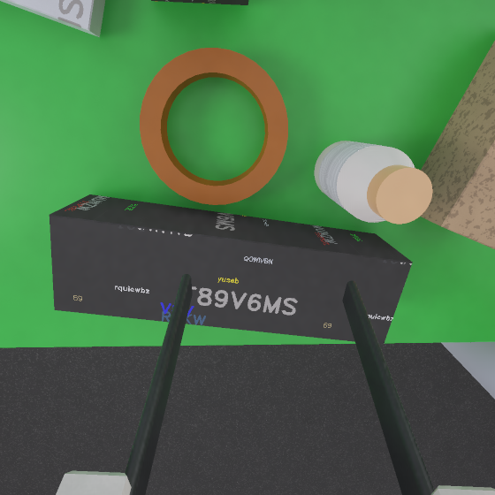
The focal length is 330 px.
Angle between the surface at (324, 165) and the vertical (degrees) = 0
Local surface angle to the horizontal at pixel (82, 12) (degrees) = 0
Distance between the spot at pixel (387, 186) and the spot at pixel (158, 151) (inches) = 6.1
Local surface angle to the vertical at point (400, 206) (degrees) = 90
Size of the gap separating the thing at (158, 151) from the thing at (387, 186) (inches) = 1.2
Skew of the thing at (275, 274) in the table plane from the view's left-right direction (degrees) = 9
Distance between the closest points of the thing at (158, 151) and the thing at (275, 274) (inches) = 0.4
